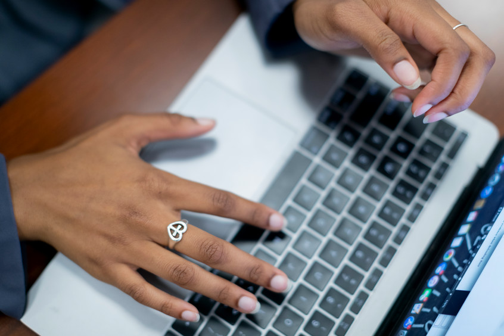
1. What depth would a depth sensor at the camera report for the keyboard key near (286,180)? Use centimeters. No need to be exact.
40 cm
